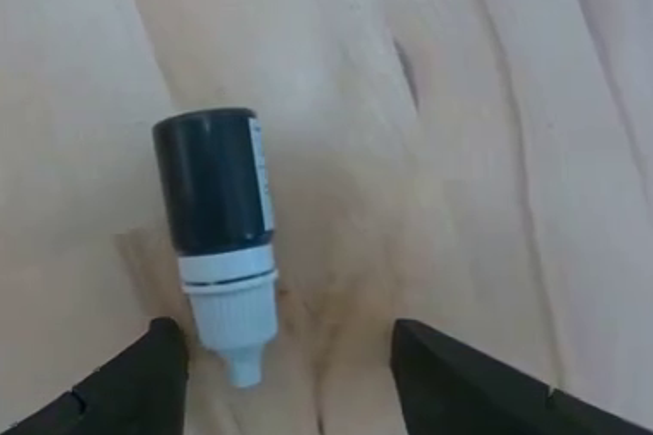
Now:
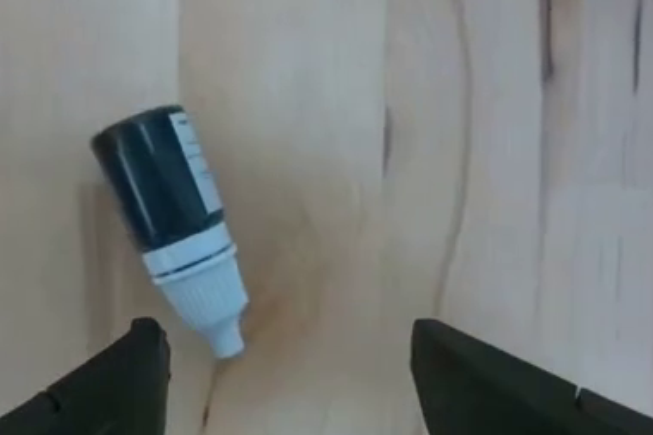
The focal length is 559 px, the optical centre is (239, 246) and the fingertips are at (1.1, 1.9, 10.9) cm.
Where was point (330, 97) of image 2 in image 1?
[331, 53]
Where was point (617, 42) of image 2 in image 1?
out of view
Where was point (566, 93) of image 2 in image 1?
out of view
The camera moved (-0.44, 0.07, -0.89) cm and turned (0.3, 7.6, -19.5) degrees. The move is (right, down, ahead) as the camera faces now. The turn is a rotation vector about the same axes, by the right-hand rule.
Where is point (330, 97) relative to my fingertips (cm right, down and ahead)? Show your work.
Same point in image 1: (331, 53)
Lens distortion: small
Without the rotation = (331, 53) rotated by (-0.3, -7.6, 19.5) degrees = (314, 89)
Disparity in x = 314 - 330 = -16 px
Pixels from centre = 314 - 239 = 75 px
Depth = (focal length * move right - pixels from centre * move ahead) / disparity = (559 * (-0.44) - 75 * (-0.89)) / (-16) = (-245.96 - (-66.75)) / (-16) = -179.21 / (-16) = 11.2 cm
Right of the camera = (x - centre x) * depth / focal length = (330 - 239) * 11.2 / 559 = 1.8 cm
Down from the camera = (y - centre y) * depth / focal length = (97 - 246) * 11.2 / 559 = -3.0 cm
Offset = (right, down, depth) - fingertips = (1.8, -3.0, 11.2) - (1.1, 1.9, 10.9) = (0.7, -4.9, 0.3) cm
Would the fingertips close on that exact spot? no
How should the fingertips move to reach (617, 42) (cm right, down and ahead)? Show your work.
Same point in image 1: out of view, so can't triangulate
Depth by eye ~ 12.4 cm
Right of the camera = (x - centre x) * depth / focal length = (617 - 239) * 12.4 / 559 = 8.4 cm
Down from the camera = (y - centre y) * depth / focal length = (42 - 246) * 12.4 / 559 = -4.5 cm
Offset = (right, down, depth) - fingertips = (8.4, -4.5, 12.4) - (1.1, 1.9, 10.9) = (7.3, -6.4, 1.5) cm
Would the fingertips close on that exact spot? no
